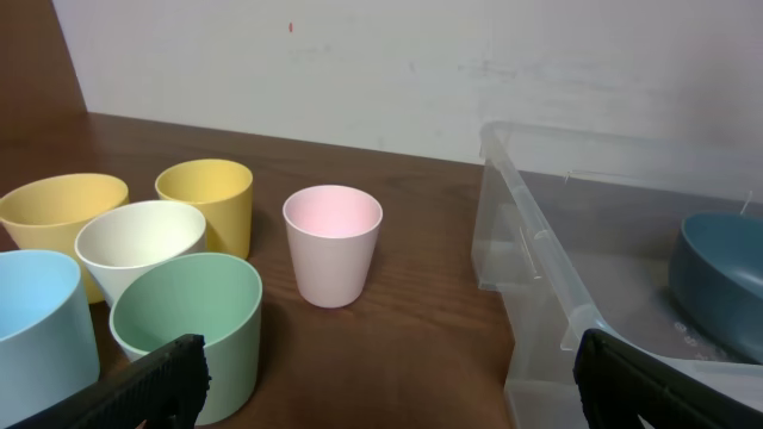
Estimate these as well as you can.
**Question:** Is the white cup at pixel [149, 231] to the gripper's left or to its right?
**Answer:** Left

**Question:** What direction, left or right, puts the gripper in line with the pink cup at pixel [332, 213]?
**Answer:** Left

**Question:** How far forward until the jaws are level with the blue bowl at pixel [734, 281]? Use cm.
**Answer:** About 17.4 centimeters

**Question:** How far do I shift left or right to line up with the green cup at pixel [194, 296]? Use cm.
**Answer:** 12.4 centimeters left

**Question:** How far apart sideways are the gripper tips and the blue bowl at pixel [734, 281], and in what direction? Use cm.
**Answer:** 27.2 centimeters right

